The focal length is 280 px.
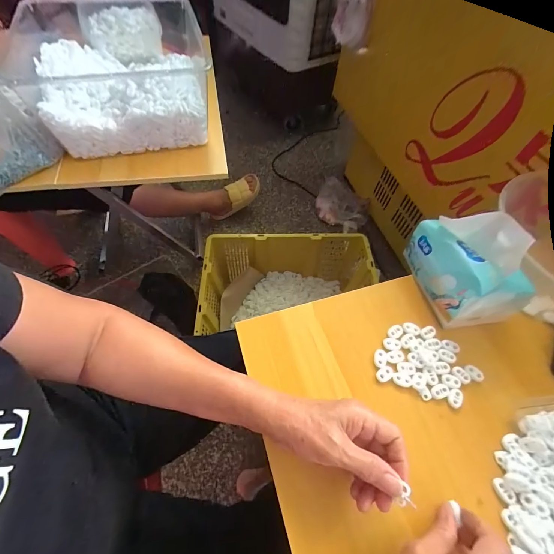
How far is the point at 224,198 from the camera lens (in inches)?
41.63

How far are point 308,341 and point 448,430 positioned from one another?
18.9 cm

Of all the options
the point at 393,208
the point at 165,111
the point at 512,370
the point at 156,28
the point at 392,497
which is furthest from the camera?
the point at 393,208

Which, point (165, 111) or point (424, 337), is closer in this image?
point (424, 337)

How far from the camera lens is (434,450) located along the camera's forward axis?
0.308 meters

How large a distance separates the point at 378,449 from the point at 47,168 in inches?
25.73

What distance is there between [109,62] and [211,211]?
1.866 ft

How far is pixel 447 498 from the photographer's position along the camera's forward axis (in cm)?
28.3

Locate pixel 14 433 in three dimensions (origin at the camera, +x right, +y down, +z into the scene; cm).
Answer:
(-16.8, 10.0, 17.6)

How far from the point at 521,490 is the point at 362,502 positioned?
0.177m

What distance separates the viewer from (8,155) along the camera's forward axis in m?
0.450

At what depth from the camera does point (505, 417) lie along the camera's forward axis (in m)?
0.326

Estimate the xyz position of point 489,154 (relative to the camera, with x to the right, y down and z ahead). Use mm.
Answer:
(449, -259, 584)

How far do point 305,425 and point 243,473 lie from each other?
0.555 meters

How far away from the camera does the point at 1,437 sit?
16.9 centimetres

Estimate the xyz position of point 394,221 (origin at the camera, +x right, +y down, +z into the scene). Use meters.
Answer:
(0.442, -0.207, 1.036)

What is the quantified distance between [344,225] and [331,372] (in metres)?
0.817

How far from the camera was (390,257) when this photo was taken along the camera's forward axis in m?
1.015

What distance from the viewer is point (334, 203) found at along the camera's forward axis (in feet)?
3.684

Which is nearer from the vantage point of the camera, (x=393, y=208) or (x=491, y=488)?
(x=491, y=488)

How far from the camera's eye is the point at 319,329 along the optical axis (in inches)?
15.20

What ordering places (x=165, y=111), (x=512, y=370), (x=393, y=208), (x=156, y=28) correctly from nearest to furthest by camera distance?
(x=512, y=370)
(x=165, y=111)
(x=156, y=28)
(x=393, y=208)

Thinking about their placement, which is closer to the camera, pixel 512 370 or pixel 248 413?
pixel 248 413
